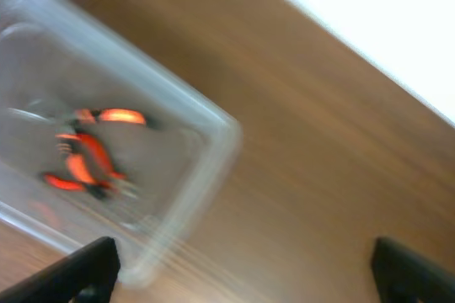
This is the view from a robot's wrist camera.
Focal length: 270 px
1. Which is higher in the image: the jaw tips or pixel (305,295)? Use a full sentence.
In the image, the jaw tips appear higher than pixel (305,295).
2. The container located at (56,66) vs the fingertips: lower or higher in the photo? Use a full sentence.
In the photo, the container located at (56,66) appears higher than the fingertips.
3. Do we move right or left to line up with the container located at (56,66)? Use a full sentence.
For alignment with the container, the direction of travel is left.
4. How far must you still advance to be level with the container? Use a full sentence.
Depth-wise, along the approach, the container lies in front of the fingers by 0.273 m.
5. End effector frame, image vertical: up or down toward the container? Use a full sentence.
In the camera picture, the jaws need to travel toward the container by going up.
